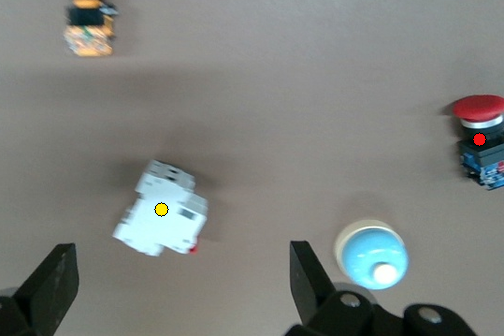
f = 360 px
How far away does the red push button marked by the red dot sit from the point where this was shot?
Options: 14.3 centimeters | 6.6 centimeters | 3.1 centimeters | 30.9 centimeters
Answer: 30.9 centimeters
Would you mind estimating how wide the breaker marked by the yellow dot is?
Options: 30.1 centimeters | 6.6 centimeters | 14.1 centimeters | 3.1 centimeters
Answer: 6.6 centimeters
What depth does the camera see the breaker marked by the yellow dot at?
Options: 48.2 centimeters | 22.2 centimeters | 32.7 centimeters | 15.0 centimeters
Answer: 32.7 centimeters
